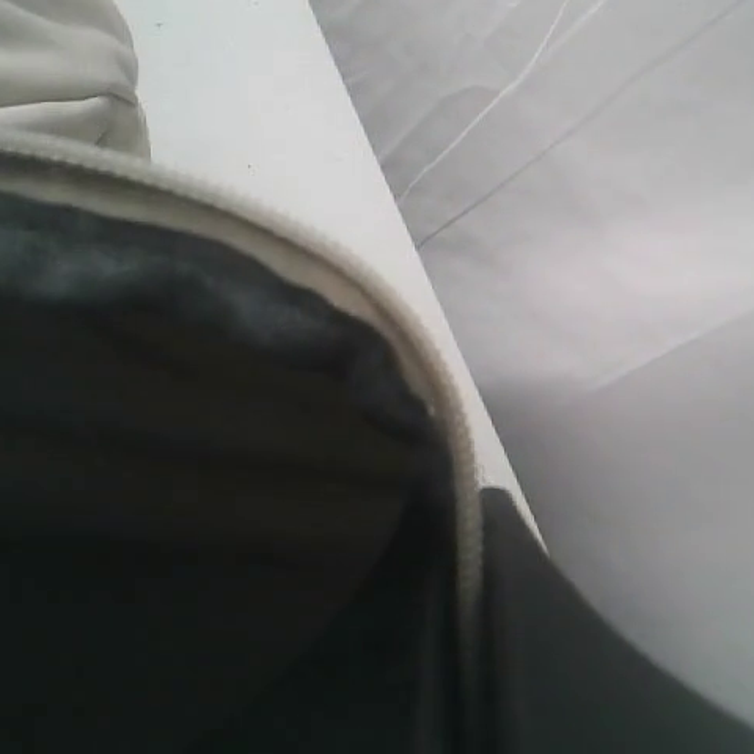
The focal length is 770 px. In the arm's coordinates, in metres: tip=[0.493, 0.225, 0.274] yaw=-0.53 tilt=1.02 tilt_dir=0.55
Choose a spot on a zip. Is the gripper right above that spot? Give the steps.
Zip: pixel (472, 545)
Going straight down, the gripper lands at: (19, 680)
Error right in the picture ≈ -0.013 m, after correcting for the viewing angle (in raw pixels, the point is right of the landing spot)
Error up in the picture ≈ -0.003 m
Picture right, in the arm's axes = (cos(yaw), sin(yaw)) = (cos(-0.53), sin(-0.53)) = (0.863, -0.506)
Picture up, in the arm's axes = (-sin(yaw), cos(yaw)) = (0.506, 0.863)
Move = error right × picture right + error up × picture up = -0.013 × (0.863, -0.506) + (-0.003) × (0.506, 0.863) = (-0.013, 0.004) m
Target = tip + move = (0.493, 0.225) + (-0.013, 0.004) = (0.480, 0.229) m
Distance to move = √((-0.013)² + 0.004²) = 0.014 m
Lined up (within 0.02 m)? 0.014 < 0.02, so yes
